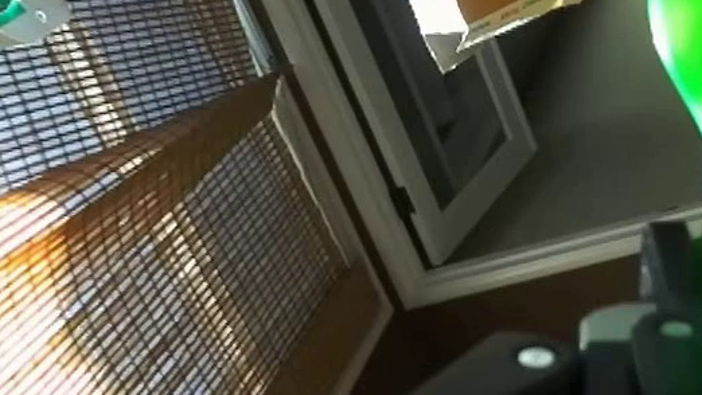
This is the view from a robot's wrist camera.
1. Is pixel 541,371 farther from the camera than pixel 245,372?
No.
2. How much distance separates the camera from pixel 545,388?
0.11 m.
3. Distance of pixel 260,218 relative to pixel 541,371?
1.90 m.
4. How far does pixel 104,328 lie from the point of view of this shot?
1.58 m.
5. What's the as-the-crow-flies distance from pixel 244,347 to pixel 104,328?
0.37 m.
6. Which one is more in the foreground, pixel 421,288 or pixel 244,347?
Pixel 244,347.
